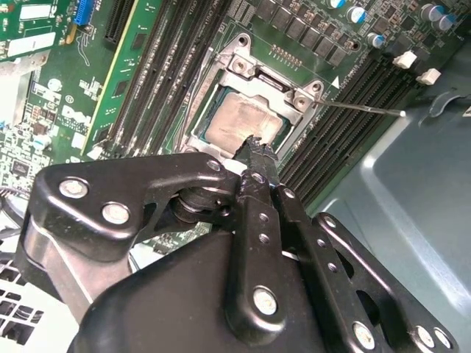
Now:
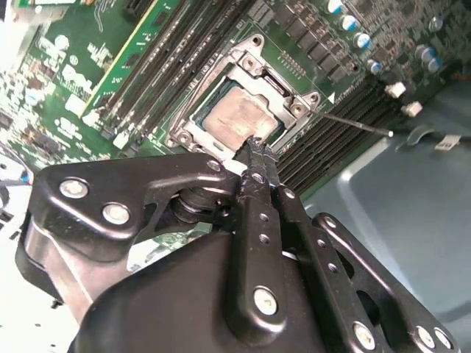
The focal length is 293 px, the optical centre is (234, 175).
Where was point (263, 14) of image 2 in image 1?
[244, 11]
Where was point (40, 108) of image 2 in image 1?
[49, 151]
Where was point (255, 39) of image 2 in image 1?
[240, 39]
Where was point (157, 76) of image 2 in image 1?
[150, 98]
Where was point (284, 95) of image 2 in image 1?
[283, 90]
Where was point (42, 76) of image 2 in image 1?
[44, 121]
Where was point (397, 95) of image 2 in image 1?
[407, 66]
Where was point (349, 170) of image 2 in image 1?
[372, 155]
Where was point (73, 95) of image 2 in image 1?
[76, 133]
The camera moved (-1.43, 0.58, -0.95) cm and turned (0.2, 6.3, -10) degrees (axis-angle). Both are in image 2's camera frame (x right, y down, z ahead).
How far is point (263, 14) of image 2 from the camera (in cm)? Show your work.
In image 1: (244, 11)
Lens distortion: small
Corrected for the turn = (244, 11) rotated by (-0.2, -6.3, 10) degrees = (240, 14)
Shift in x = 240 - 263 = -23 px
Pixels from centre = 240 - 234 = 6 px
Depth = (focal length * move right - pixels from centre * move ahead) / shift = (293 * (-1.43) - 6 * (-0.95)) / (-23) = (-418.99 - (-5.7)) / (-23) = -413.29 / (-23) = 18.0 cm
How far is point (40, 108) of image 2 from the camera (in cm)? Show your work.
In image 1: (49, 151)
Lens distortion: small
Corrected for the turn = (49, 151) rotated by (-0.2, -6.3, 10) degrees = (8, 113)
Shift in x = 8 - 40 = -32 px
Pixels from centre = 8 - 234 = -226 px
Depth = (focal length * move right - pixels from centre * move ahead) / shift = (293 * (-1.43) - (-226) * (-0.95)) / (-32) = (-418.99 - 214.7) / (-32) = -633.69 / (-32) = 19.8 cm
